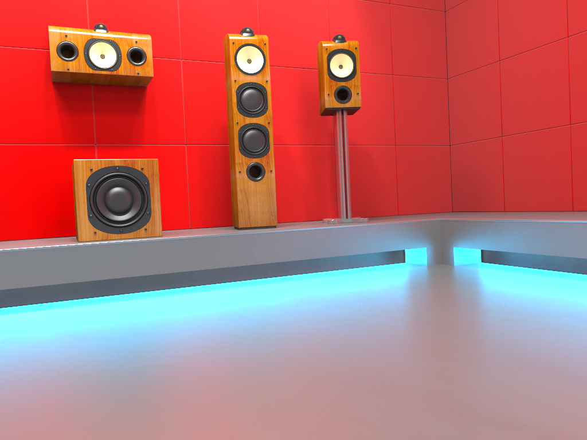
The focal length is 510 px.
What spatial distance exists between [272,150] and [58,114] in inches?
46.1

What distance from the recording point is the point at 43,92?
2691 mm

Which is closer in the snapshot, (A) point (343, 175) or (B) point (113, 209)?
(B) point (113, 209)

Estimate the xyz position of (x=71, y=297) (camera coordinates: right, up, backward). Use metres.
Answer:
(-0.97, -0.34, -2.22)

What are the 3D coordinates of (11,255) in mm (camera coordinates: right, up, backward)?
(-1079, -135, -1946)

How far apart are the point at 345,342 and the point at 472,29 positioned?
299cm

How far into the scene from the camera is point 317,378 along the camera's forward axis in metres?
1.09

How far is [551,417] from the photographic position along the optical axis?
0.85 m

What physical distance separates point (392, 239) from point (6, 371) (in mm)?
1901

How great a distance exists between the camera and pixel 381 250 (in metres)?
2.64

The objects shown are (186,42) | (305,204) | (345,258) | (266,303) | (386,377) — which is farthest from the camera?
(305,204)

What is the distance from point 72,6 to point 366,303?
225 centimetres

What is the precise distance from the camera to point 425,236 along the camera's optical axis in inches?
109

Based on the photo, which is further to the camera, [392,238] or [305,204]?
[305,204]

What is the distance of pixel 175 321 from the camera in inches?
67.2

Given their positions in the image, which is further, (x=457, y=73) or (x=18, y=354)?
(x=457, y=73)

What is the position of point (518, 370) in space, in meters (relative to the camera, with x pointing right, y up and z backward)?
(0.48, -0.32, -1.08)

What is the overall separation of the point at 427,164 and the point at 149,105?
2016mm

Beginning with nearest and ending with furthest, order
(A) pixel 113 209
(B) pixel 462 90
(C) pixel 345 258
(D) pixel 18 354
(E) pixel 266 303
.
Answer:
(D) pixel 18 354 → (E) pixel 266 303 → (A) pixel 113 209 → (C) pixel 345 258 → (B) pixel 462 90

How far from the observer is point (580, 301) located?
171cm

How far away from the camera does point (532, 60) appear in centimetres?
314

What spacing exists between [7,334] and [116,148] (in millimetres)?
1447

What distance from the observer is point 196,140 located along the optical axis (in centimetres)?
303
